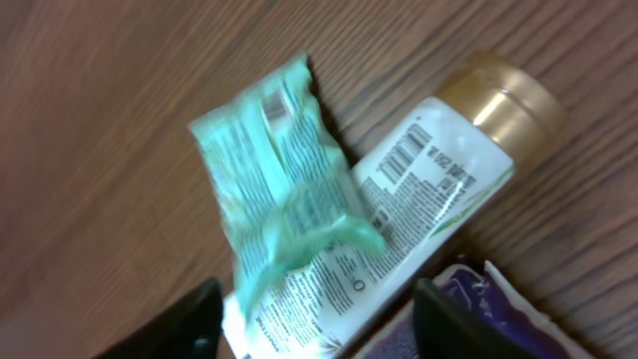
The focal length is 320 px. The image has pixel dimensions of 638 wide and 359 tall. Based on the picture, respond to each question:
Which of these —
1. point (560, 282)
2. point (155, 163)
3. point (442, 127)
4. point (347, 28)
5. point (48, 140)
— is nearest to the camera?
point (442, 127)

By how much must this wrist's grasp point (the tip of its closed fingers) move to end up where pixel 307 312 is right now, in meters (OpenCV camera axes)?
(-0.004, 0.033, 0.068)

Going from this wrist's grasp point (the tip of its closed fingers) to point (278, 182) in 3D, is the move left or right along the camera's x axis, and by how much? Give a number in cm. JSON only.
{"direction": "left", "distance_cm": 1.9}

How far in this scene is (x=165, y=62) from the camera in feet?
0.736

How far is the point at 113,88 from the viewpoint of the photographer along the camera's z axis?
9.44 inches

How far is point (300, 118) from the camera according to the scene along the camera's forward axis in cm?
17.3

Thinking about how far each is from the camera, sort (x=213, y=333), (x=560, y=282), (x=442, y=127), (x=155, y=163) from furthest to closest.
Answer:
(x=155, y=163) → (x=560, y=282) → (x=442, y=127) → (x=213, y=333)

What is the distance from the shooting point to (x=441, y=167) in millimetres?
129

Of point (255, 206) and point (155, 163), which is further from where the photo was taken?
point (155, 163)

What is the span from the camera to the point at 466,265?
0.144 metres

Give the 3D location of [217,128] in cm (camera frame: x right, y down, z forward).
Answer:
(-5.6, -2.9, 18.5)

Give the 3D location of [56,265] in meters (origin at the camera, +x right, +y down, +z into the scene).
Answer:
(-0.215, 0.073, 0.264)

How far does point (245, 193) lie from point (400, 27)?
0.406ft

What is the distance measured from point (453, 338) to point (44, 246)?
327 millimetres

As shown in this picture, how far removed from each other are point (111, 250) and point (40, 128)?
0.402ft

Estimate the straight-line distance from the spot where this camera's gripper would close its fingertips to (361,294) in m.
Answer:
0.062

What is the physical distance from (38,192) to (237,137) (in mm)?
213

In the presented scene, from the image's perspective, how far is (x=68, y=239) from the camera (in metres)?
0.259

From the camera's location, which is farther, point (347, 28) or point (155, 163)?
point (155, 163)

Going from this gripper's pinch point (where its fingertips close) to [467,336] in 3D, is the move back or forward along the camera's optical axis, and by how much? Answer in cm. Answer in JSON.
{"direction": "back", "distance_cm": 3.2}

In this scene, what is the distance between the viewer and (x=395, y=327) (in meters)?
0.156

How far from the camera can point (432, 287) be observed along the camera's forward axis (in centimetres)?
8.4

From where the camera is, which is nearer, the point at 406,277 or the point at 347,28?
the point at 406,277

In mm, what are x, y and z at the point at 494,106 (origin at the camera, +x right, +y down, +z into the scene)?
(67, -27, 121)

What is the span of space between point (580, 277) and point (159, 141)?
0.853 feet

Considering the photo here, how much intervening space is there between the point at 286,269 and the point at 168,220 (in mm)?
118

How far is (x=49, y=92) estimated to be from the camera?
0.261m
